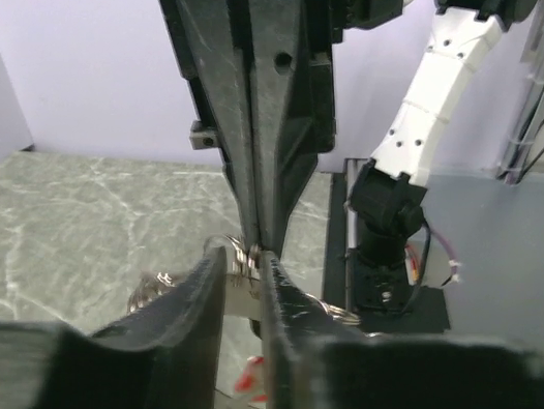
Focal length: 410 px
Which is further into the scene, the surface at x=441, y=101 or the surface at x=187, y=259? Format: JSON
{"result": "surface at x=187, y=259"}

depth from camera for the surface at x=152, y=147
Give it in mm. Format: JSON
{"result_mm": 881}

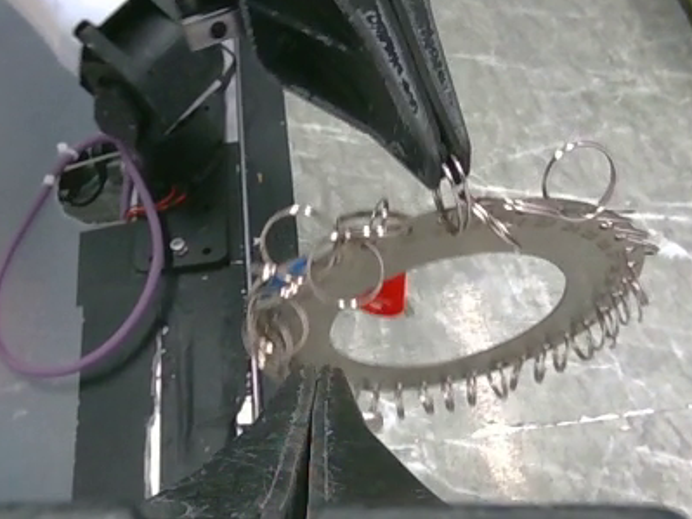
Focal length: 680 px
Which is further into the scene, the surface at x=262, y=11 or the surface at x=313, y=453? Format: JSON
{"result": "surface at x=262, y=11"}

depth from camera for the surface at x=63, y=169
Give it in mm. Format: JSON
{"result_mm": 556}

